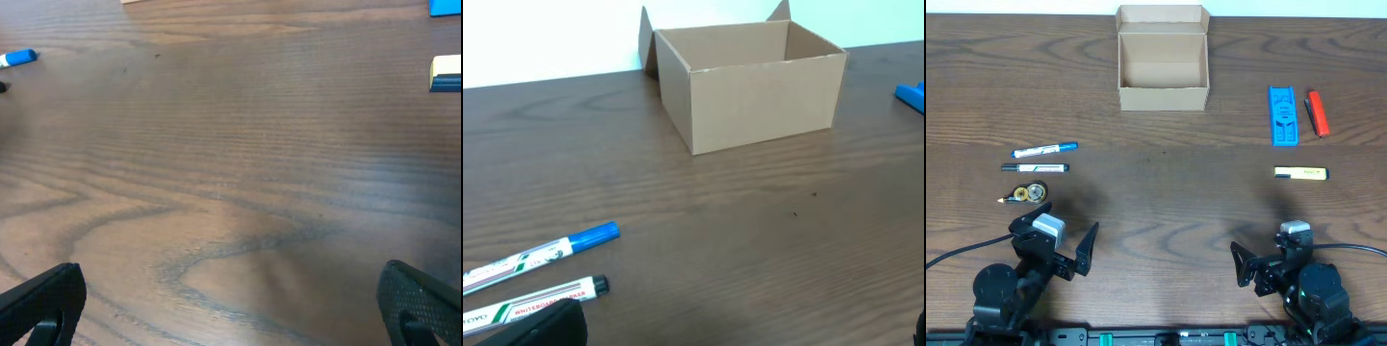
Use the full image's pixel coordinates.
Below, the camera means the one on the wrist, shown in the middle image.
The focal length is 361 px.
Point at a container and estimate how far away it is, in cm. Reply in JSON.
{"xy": [751, 86], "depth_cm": 37.8}
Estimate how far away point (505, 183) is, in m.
0.353
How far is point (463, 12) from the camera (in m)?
0.452
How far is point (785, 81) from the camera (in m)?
0.392
